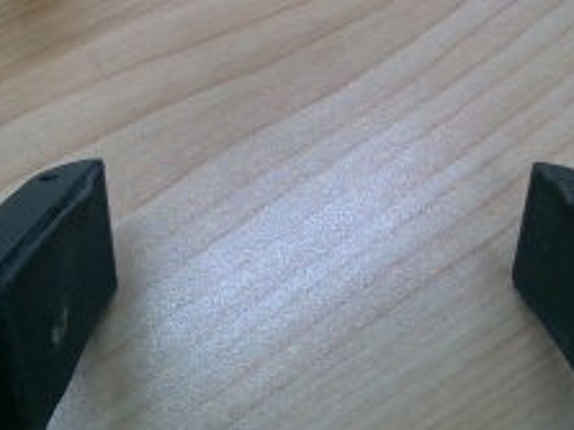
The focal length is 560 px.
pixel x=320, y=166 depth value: 11.6 cm
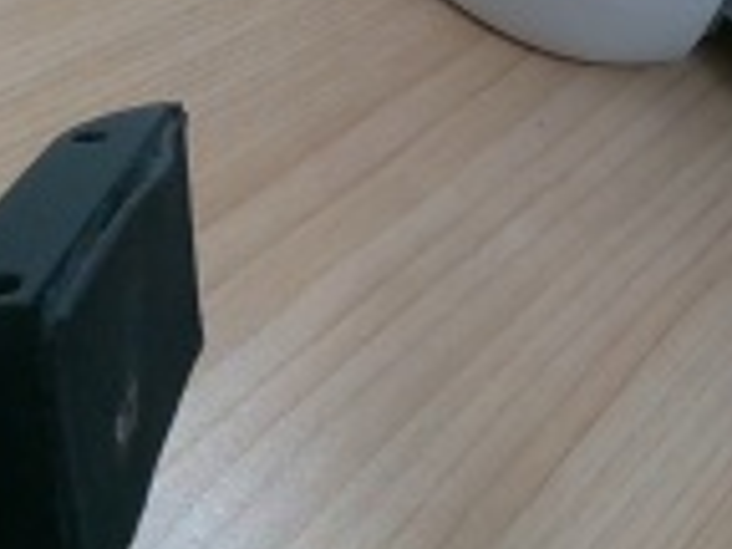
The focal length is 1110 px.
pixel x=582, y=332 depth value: 20.3 cm
